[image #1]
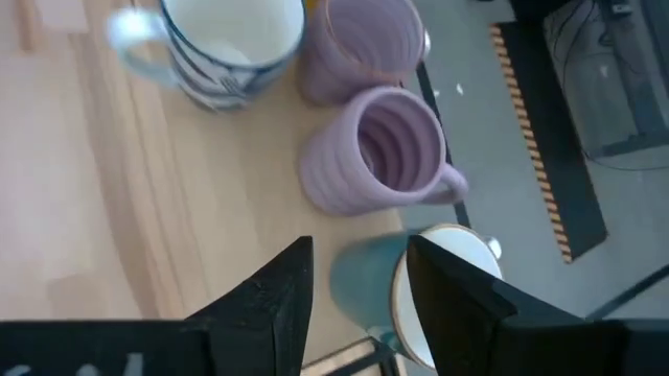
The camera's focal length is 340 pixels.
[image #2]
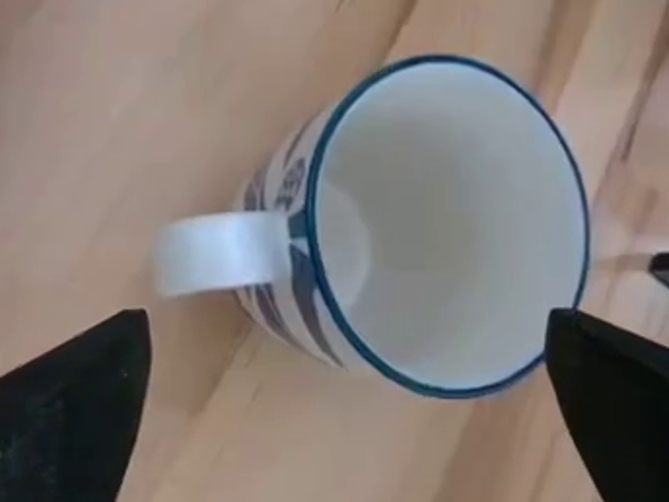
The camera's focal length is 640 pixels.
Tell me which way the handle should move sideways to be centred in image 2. Right
